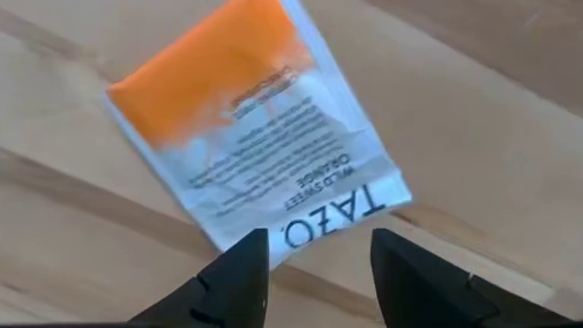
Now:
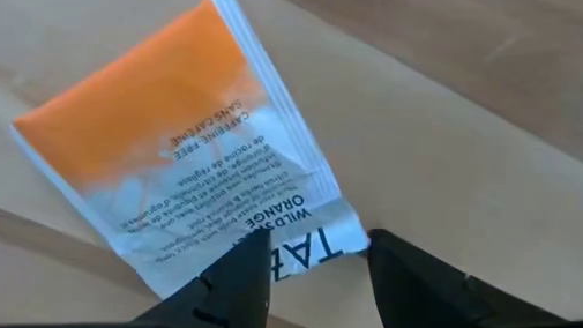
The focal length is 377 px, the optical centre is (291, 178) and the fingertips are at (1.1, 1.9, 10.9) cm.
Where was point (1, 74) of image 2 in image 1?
[86, 54]
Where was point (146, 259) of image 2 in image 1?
[209, 213]
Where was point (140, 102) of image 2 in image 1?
[204, 70]
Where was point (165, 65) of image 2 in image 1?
[227, 37]
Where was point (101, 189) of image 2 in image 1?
[172, 147]
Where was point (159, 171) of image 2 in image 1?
[221, 130]
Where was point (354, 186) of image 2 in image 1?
[396, 145]
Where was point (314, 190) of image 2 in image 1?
[359, 148]
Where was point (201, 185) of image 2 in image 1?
[257, 143]
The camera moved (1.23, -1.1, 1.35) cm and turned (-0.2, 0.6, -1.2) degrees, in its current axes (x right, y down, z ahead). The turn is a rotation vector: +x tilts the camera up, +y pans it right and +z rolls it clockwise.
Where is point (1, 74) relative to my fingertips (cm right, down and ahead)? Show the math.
Match in image 1: (86, 54)
Lens distortion: small
Corrected for the turn = (86, 54) rotated by (0.2, -0.6, 1.2) degrees = (83, 47)
Disparity in x = 83 - 1 = 82 px
Pixels from centre = 83 - 291 = -208 px
Depth = (focal length · move right - pixels from centre · move ahead) / disparity = (377 · 1.23 - (-208) · 1.35) / 82 = (463.71 - (-280.8)) / 82 = 744.51 / 82 = 9.1 cm
Right of the camera = (x - centre x) · depth / focal length = (1 - 291) · 9.1 / 377 = -7.0 cm
Down from the camera = (y - centre y) · depth / focal length = (74 - 178) · 9.1 / 377 = -2.5 cm
From the fingertips = (right, down, depth) - fingertips = (-7.0, -2.5, 9.1) - (1.1, 1.9, 10.9) = (-8.1, -4.4, -1.8) cm
Would closing now pinch that exact spot? no
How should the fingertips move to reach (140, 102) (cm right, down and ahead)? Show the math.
Match in image 1: (204, 70)
Lens distortion: small
Corrected for the turn = (204, 70) rotated by (0.2, -0.6, 1.2) degrees = (202, 66)
Disparity in x = 202 - 140 = 62 px
Pixels from centre = 202 - 291 = -89 px
Depth = (focal length · move right - pixels from centre · move ahead) / disparity = (377 · 1.23 - (-89) · 1.35) / 62 = (463.71 - (-120.15)) / 62 = 583.86 / 62 = 9.4 cm
Right of the camera = (x - centre x) · depth / focal length = (140 - 291) · 9.4 / 377 = -3.8 cm
Down from the camera = (y - centre y) · depth / focal length = (102 - 178) · 9.4 / 377 = -1.9 cm
From the fingertips = (right, down, depth) - fingertips = (-3.8, -1.9, 9.4) - (1.1, 1.9, 10.9) = (-4.9, -3.8, -1.5) cm
Would closing now pinch that exact spot? no
